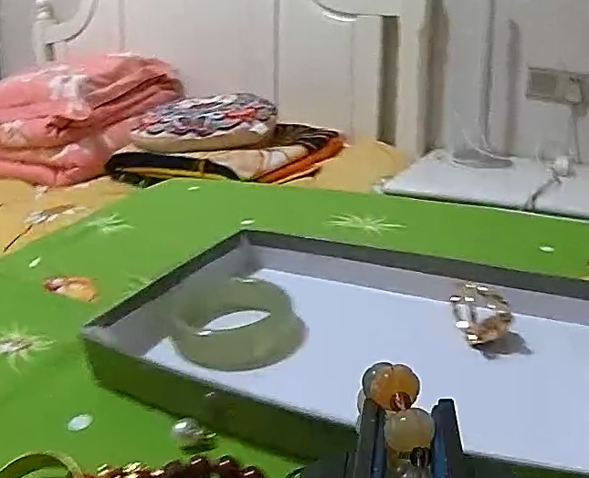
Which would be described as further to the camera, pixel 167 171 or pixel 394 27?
pixel 394 27

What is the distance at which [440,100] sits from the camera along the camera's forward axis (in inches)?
57.09

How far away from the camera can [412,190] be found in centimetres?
116.6

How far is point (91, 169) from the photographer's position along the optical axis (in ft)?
4.652

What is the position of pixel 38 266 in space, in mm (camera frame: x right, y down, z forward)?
(-229, 20, 466)

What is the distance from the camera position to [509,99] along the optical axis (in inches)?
53.65

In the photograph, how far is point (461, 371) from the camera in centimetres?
28.4

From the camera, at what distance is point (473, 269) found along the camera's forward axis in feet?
1.129

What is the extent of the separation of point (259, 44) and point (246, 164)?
54.9cm

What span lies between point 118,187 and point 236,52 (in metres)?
0.585

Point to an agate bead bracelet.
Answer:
(402,409)

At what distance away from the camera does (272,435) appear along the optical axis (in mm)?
240

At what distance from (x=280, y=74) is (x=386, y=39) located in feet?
1.101

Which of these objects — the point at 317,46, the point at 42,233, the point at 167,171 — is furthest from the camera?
the point at 317,46

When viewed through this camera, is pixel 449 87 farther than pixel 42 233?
Yes

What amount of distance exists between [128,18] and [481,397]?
1875 millimetres

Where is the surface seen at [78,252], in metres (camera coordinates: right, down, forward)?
(-0.197, 0.009, 0.487)

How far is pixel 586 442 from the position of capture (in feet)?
0.726
